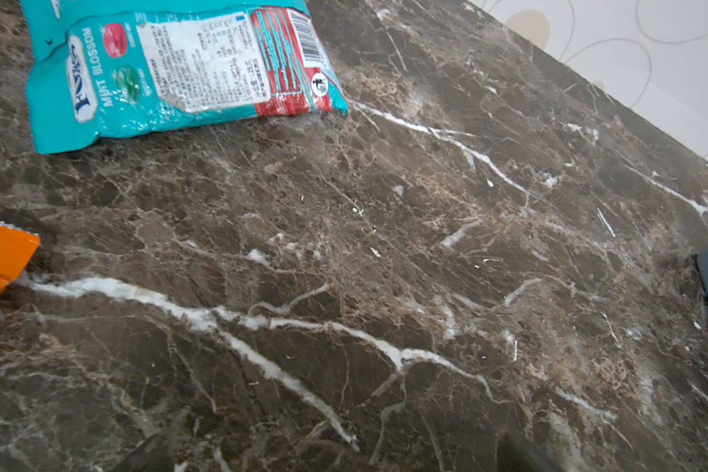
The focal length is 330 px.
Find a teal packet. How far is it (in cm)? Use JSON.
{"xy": [159, 50], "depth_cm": 17.2}
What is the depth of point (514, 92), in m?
0.313
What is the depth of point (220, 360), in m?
0.150
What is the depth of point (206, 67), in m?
0.179
